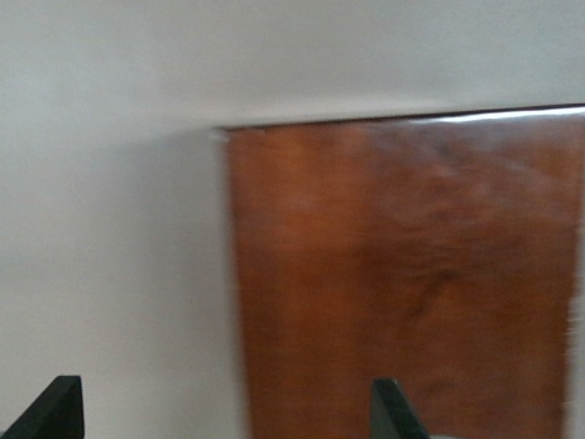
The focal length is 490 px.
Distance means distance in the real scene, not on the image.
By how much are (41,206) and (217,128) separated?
222mm

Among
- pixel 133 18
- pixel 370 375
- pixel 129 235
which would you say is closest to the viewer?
pixel 370 375

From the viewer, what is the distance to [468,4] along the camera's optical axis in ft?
1.755

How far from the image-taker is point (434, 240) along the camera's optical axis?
0.362m

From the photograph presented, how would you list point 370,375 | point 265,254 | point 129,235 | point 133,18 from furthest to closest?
point 129,235, point 133,18, point 370,375, point 265,254

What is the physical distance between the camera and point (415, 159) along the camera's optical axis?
0.349m

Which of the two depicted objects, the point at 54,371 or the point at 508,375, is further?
the point at 54,371

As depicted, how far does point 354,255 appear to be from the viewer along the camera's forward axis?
0.360m

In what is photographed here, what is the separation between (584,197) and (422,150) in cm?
12.4

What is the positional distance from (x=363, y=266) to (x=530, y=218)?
12.5cm

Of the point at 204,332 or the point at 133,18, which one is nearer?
the point at 133,18

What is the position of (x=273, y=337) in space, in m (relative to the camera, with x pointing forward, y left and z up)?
(0.369, 0.015, -0.089)

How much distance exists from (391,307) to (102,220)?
0.347 meters

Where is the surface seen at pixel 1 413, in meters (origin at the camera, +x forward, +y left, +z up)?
(0.587, 0.366, -0.245)

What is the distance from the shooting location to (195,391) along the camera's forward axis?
60.3 cm

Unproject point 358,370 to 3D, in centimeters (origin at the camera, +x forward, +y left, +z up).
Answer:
(38.0, -5.0, -11.6)

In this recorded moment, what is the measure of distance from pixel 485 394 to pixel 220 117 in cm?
36.9

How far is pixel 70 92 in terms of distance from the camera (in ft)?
1.696

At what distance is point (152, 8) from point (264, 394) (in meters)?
0.403

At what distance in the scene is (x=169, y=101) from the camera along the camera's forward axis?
529 millimetres

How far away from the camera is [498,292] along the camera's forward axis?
0.375 metres

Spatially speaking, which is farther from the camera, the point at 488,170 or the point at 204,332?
the point at 204,332

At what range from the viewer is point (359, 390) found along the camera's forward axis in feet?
1.260
